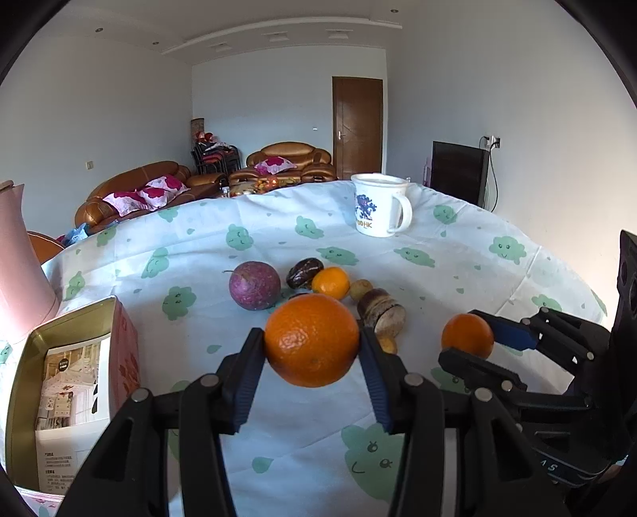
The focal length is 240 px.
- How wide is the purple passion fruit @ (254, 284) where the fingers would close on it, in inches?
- 2.0 in
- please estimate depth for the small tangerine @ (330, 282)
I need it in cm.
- 24.2 cm
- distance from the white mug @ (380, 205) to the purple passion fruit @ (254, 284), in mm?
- 250 mm
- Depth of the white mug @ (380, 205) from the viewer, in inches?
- 14.5 in
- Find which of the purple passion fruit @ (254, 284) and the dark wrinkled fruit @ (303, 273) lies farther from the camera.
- The dark wrinkled fruit
